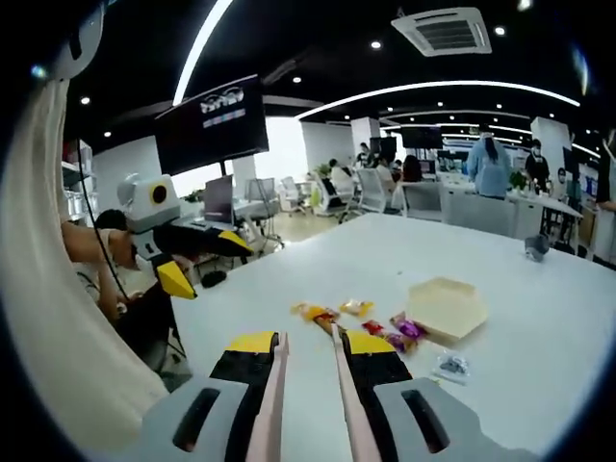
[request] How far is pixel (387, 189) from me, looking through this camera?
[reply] 213.8 cm
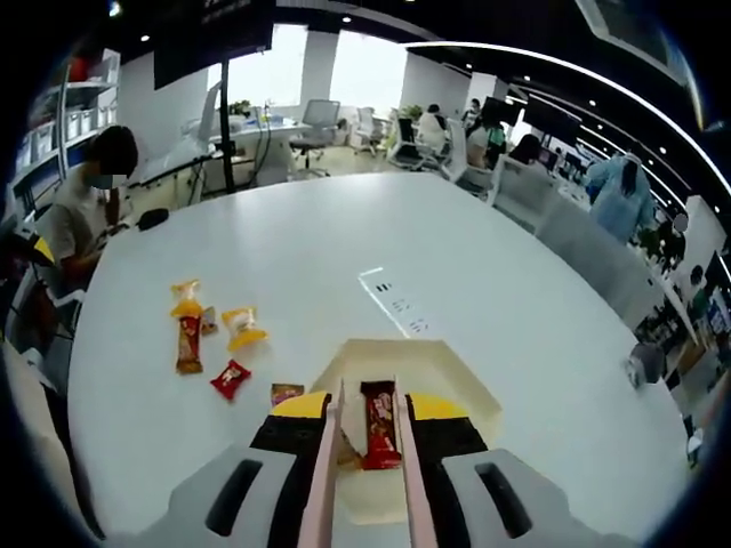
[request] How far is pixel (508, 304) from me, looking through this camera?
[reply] 38.5 cm
